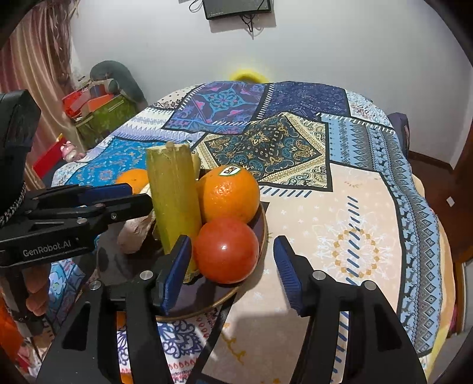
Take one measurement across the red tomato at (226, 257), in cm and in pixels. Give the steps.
Real size ~ 4.9 cm
Edge pixels: (226, 217), (226, 284)
Size in pixels = 284 - 217 = 67 px
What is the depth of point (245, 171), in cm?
16.5
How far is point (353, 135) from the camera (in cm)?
27.1
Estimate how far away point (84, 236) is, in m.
0.079
